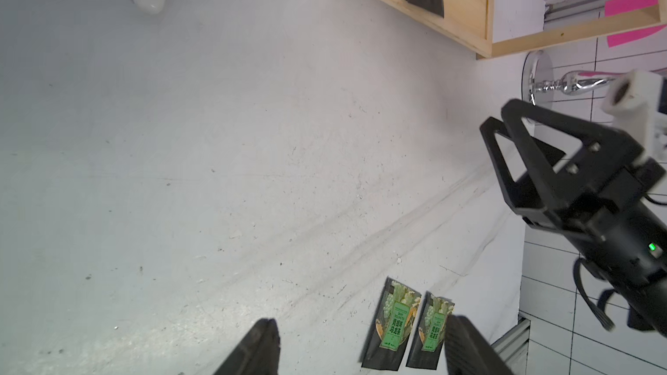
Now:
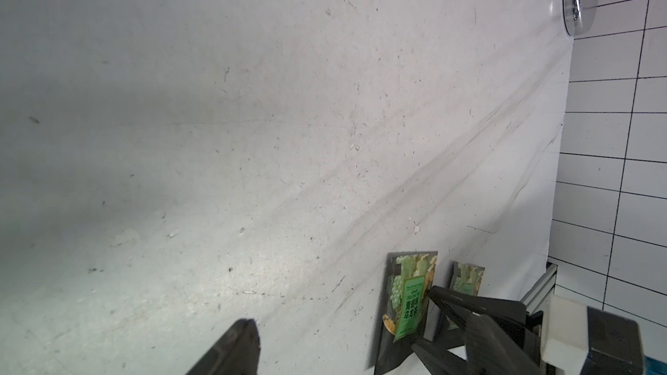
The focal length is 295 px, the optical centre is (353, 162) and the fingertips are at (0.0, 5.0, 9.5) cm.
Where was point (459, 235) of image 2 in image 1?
[433, 272]
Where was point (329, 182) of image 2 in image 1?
[341, 218]
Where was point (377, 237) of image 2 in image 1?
[370, 261]
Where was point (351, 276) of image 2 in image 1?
[351, 285]
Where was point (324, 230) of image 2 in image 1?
[336, 249]
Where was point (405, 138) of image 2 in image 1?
[393, 193]
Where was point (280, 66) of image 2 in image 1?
[321, 146]
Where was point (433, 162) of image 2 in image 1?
[413, 212]
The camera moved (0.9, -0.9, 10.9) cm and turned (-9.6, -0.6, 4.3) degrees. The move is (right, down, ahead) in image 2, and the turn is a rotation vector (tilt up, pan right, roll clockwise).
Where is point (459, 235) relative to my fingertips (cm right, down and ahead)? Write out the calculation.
In image 1: (433, 272)
Lens distortion: small, but non-square pixels can throw off triangulation
Estimated depth ≈ 31.8 cm
Right of the camera ≈ 11.4 cm
Down from the camera ≈ 7.4 cm
From the fingertips = (right, down, depth) - fingertips = (11.4, 7.4, 31.8) - (0.0, 5.0, 9.5) = (11.4, 2.4, 22.3) cm
If I closed now, would that point be between the fingertips? no
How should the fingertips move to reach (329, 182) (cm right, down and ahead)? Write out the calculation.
In image 1: (341, 218)
Lens distortion: small, but non-square pixels can throw off triangulation
Estimated depth ≈ 18.6 cm
Right of the camera = (x - centre x) * depth / focal length = (329 - 353) * 18.6 / 295 = -1.5 cm
Down from the camera = (y - centre y) * depth / focal length = (182 - 162) * 18.6 / 295 = 1.3 cm
From the fingertips = (right, down, depth) - fingertips = (-1.5, 1.3, 18.6) - (0.0, 5.0, 9.5) = (-1.5, -3.7, 9.1) cm
If I closed now, would that point be between the fingertips? no
